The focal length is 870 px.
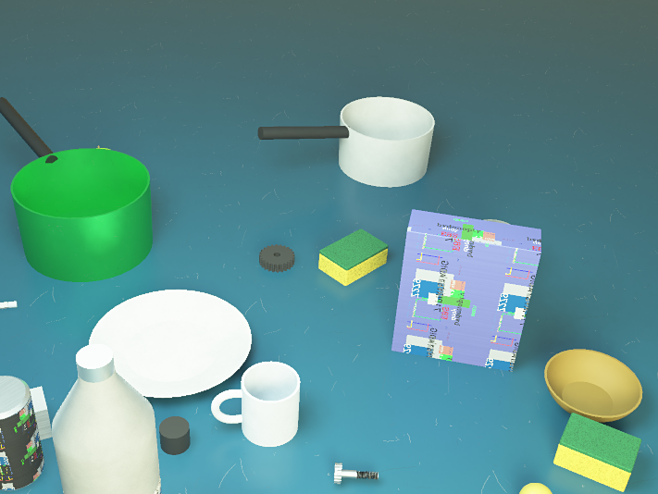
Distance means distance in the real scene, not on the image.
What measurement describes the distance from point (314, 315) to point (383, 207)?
317 mm

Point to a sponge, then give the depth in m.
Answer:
(353,256), 1.321 m

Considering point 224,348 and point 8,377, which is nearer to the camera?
point 8,377

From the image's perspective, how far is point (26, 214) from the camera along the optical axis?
48.93 inches

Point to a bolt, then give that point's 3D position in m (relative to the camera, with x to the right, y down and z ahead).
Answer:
[352,474], at (0.027, 0.263, 1.009)

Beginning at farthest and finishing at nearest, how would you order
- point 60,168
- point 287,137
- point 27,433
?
1. point 287,137
2. point 60,168
3. point 27,433

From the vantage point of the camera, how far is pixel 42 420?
1029 mm

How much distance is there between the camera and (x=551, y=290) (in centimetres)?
133.9

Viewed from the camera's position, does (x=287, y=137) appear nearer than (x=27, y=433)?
No

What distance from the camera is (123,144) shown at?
162.8 centimetres

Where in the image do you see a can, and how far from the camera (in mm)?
(6, 432), 928 mm

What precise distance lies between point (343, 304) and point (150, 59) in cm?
92.5

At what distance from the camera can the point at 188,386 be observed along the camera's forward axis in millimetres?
1114

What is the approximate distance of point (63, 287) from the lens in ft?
4.202

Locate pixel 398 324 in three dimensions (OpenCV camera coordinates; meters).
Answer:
(0.094, 0.105, 1.177)

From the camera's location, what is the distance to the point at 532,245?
1078 mm

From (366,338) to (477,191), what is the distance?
46.0cm

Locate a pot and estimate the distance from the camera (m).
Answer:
(80,196), 1.424 m

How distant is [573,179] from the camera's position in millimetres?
1618

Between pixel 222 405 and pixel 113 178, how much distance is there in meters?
0.482

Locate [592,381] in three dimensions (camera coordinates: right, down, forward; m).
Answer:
(0.356, 0.182, 1.171)
